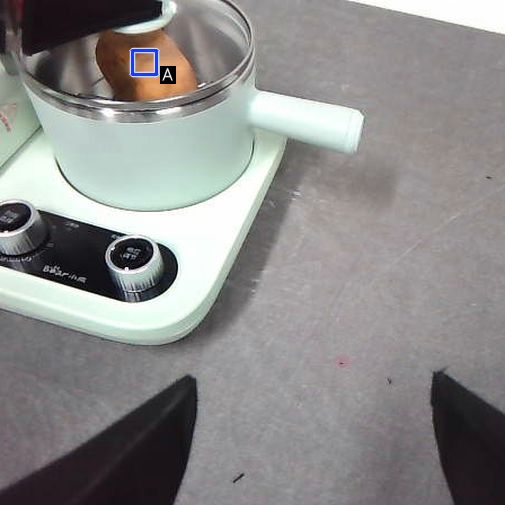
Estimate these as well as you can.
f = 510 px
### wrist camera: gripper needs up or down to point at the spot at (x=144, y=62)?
up

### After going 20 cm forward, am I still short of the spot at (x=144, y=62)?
yes

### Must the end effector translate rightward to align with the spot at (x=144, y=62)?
no

